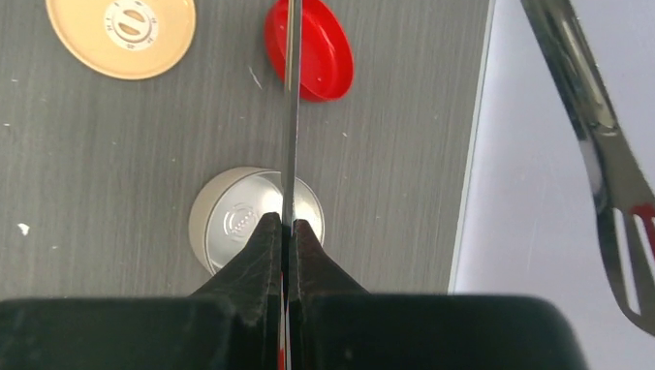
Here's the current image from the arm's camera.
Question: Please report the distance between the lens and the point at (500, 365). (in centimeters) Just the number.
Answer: 3.2

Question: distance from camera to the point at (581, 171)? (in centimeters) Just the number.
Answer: 50.6

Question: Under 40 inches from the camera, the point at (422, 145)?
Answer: Yes

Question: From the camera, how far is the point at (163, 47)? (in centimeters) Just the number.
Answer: 34.9

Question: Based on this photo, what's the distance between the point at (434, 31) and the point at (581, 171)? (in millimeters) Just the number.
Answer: 242

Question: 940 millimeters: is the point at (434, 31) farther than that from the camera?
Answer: No

